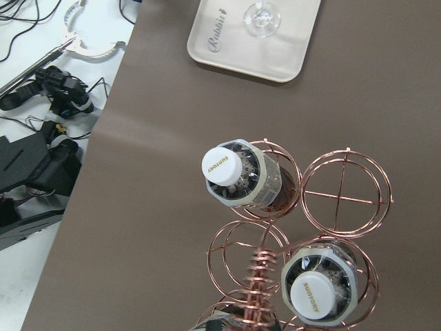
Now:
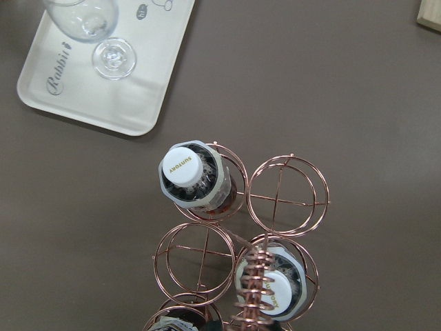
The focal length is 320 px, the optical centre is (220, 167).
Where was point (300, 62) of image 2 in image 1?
[429, 13]
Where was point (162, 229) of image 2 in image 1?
[305, 161]
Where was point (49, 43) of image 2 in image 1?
[209, 10]
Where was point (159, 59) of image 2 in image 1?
[300, 18]
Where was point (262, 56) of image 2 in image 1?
[393, 9]
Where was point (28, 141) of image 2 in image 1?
[195, 89]
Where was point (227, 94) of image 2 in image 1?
[360, 45]
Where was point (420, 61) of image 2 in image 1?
out of view
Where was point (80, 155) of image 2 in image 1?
[236, 100]
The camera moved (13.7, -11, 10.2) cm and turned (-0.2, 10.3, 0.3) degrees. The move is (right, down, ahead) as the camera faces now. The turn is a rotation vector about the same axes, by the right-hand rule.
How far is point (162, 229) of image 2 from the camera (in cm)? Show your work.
Match in image 1: (305, 161)
Lens distortion: small
Without the rotation = (305, 161) rotated by (0.2, -10.3, -0.3) degrees = (246, 160)
Disparity in x = 246 − 162 = 84 px
Pixels from centre = 246 − 220 = 26 px
Depth = (focal length × move right − pixels from centre × move ahead) ÷ disparity = (320 × 13.7 − 26 × 10.2) ÷ 84 = (4384 − 265.2) ÷ 84 = 4118.8 ÷ 84 = 49.0 cm
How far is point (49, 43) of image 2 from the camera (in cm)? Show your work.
Match in image 1: (209, 10)
Lens distortion: small
Without the rotation = (209, 10) rotated by (0.2, -10.3, -0.3) degrees = (149, 5)
Disparity in x = 149 − 49 = 100 px
Pixels from centre = 149 − 220 = -71 px
Depth = (focal length × move right − pixels from centre × move ahead) ÷ disparity = (320 × 13.7 − (-71) × 10.2) ÷ 100 = (4384 − (-724.2)) ÷ 100 = 5108.2 ÷ 100 = 51.1 cm
